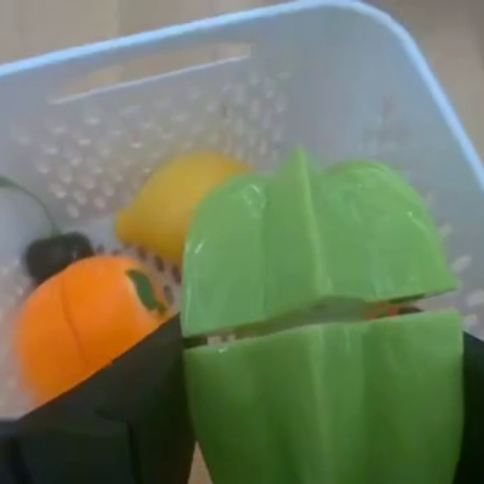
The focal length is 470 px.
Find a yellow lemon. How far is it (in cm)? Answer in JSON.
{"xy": [153, 222], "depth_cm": 16.3}
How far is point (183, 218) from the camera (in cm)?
15.9
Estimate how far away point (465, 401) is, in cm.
7.5
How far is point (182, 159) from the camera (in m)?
0.171
